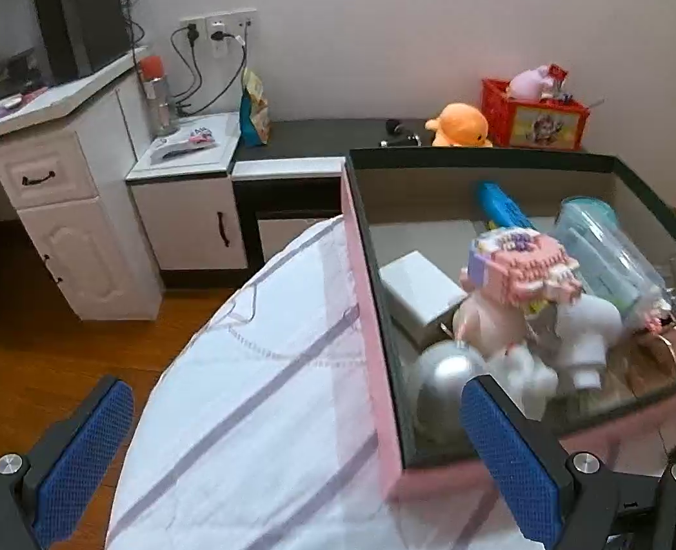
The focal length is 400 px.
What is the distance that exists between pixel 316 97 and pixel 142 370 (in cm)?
99.9

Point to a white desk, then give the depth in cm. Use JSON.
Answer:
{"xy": [0, 124], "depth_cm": 62.8}

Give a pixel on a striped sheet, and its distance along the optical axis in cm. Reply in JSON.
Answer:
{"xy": [278, 421], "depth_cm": 19.3}

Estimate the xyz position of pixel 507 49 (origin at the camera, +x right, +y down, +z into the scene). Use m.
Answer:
(0.592, -0.742, 1.097)

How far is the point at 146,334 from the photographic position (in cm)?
111.2

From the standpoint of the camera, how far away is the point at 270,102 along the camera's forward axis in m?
1.202

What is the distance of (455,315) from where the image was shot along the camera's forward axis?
206 mm

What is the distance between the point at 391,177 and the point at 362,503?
231mm

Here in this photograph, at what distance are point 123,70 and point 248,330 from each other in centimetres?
102.9

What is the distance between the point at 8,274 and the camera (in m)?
1.293

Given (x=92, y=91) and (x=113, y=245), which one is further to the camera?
(x=113, y=245)

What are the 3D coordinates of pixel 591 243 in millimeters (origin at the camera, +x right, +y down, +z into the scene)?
(167, -19, 222)

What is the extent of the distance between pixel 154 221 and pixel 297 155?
0.450 meters

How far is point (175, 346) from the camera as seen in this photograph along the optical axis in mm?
1085

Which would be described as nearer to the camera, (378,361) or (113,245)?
(378,361)

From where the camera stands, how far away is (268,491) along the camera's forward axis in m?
0.165

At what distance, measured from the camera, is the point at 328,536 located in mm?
150

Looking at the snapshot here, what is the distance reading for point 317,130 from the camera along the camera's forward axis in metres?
1.174

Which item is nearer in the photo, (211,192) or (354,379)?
(354,379)
